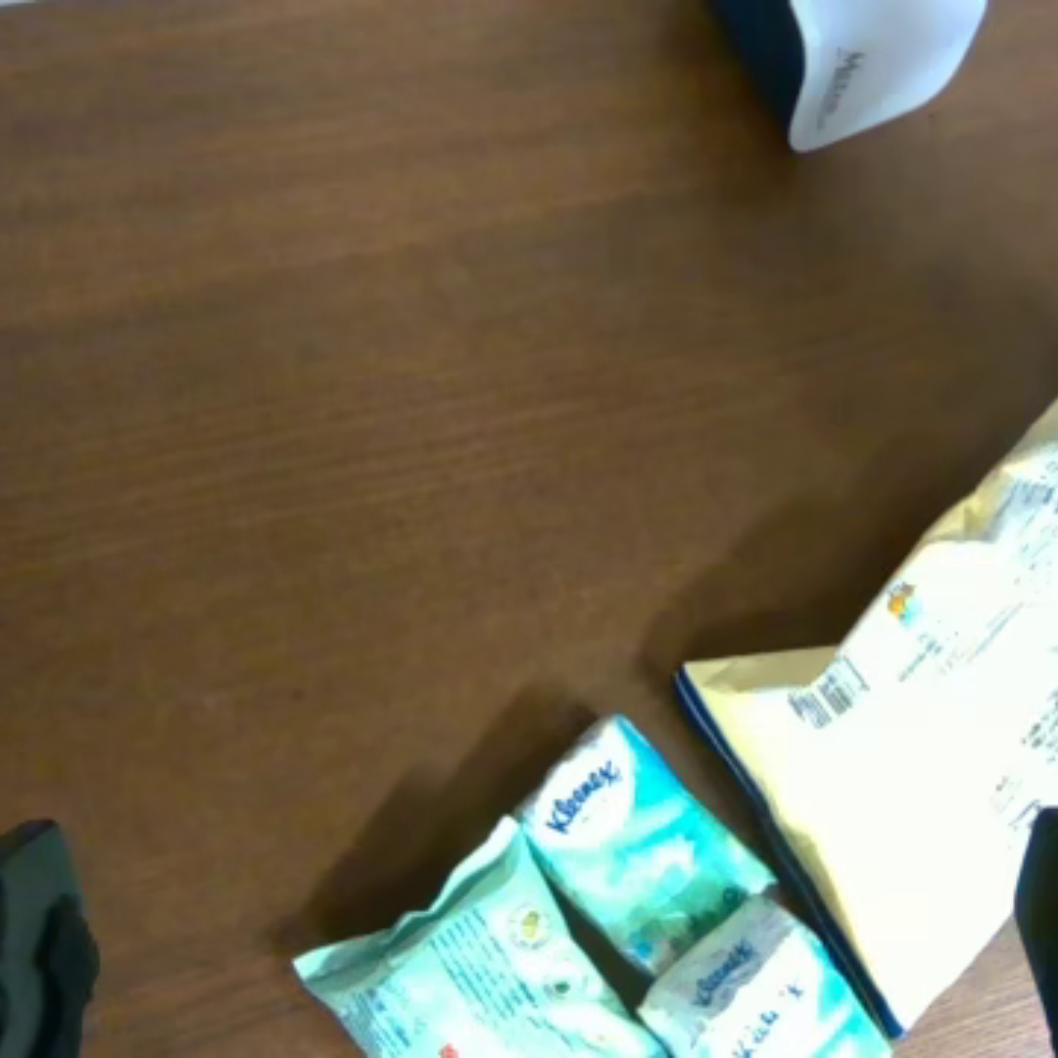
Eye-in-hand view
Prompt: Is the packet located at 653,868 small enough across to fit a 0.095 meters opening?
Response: yes

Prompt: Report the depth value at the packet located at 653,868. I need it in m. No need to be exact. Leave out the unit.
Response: 0.30

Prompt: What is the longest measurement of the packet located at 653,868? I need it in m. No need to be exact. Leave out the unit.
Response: 0.07

